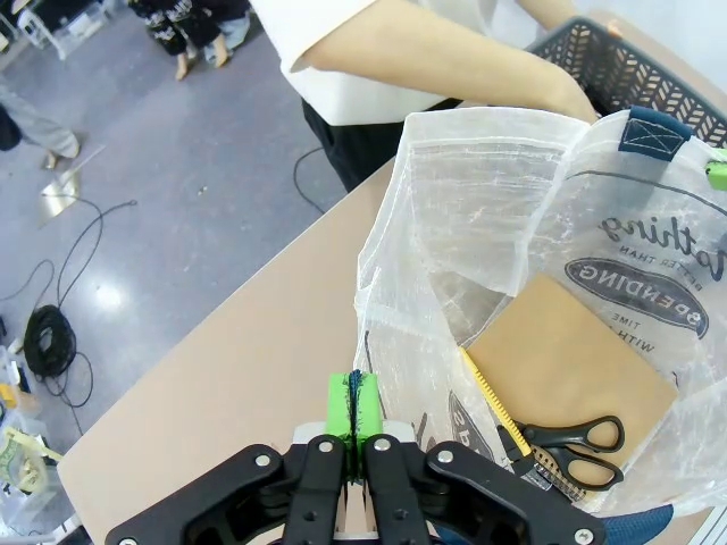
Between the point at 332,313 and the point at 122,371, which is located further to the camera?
the point at 122,371

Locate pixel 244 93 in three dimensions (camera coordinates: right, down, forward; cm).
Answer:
(-53.8, -91.6, 182.3)

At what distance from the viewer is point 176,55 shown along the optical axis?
6.337 feet

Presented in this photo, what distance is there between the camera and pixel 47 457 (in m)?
1.318

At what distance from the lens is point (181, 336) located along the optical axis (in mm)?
1440

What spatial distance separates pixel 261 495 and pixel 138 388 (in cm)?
43.3

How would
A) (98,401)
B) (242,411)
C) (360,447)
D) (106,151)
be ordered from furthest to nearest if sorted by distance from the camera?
(106,151), (98,401), (242,411), (360,447)

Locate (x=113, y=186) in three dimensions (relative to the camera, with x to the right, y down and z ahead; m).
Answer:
(-1.206, -0.471, 1.775)

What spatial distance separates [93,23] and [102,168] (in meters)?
2.054

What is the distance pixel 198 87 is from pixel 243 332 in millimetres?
1946

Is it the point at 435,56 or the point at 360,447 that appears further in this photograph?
the point at 435,56

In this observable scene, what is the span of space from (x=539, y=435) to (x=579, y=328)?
103 millimetres

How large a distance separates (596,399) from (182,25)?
2278mm

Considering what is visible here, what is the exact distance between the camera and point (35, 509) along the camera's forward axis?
4.097ft

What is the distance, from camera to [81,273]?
5.364 feet

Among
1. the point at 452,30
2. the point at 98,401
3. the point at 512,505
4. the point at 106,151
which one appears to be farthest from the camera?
the point at 106,151

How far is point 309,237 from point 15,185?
9.010ft

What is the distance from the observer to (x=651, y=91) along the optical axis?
17.19 inches

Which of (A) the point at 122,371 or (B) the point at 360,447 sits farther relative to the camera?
(A) the point at 122,371

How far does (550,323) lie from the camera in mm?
337

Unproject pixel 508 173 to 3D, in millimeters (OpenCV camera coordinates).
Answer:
(101, -71, 253)

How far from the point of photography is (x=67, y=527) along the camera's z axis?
123.8 centimetres

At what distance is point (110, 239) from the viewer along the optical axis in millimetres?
1663
